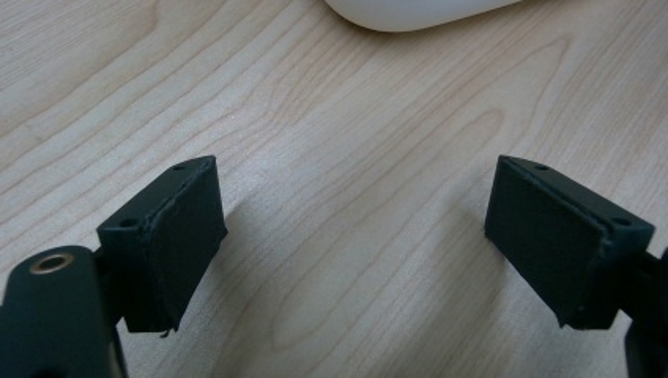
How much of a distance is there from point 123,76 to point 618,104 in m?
0.191

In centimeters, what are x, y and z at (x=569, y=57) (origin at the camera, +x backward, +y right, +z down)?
(-14.0, 9.7, -5.5)

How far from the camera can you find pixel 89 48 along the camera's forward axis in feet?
0.441

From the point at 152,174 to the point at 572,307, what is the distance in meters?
0.120

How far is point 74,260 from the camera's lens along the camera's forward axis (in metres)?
0.057

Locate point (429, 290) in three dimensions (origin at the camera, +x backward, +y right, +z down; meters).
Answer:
(-0.102, 0.028, 0.030)

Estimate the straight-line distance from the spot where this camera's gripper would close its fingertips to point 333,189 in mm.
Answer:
9

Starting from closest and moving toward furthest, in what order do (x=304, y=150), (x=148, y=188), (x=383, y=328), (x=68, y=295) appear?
1. (x=68, y=295)
2. (x=148, y=188)
3. (x=383, y=328)
4. (x=304, y=150)

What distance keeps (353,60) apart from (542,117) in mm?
75

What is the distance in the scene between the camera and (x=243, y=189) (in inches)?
4.46

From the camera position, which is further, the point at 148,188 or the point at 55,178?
the point at 55,178

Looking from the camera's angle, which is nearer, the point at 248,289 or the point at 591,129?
the point at 248,289

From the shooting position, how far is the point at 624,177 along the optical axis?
11.9cm

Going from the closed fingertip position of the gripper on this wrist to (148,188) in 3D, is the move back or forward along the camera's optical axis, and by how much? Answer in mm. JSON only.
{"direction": "back", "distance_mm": 32}

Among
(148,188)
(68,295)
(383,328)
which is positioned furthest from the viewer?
(383,328)

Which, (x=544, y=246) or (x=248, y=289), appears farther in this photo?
(x=248, y=289)

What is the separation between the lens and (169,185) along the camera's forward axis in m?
0.076

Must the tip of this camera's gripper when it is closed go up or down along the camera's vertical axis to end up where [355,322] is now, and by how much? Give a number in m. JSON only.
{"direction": "down", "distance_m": 0.043}

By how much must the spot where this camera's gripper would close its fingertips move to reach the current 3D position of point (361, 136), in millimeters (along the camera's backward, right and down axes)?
(-15, 5, -14)

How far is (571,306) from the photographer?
0.061 metres

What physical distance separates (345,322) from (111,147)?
9.9 centimetres

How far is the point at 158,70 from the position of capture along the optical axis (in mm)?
131

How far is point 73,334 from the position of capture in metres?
0.044

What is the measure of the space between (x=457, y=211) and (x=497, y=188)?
0.032m

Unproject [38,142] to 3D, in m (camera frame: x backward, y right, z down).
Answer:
(-0.118, -0.103, -0.016)

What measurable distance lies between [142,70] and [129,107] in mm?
18

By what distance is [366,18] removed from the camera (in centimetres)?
12.7
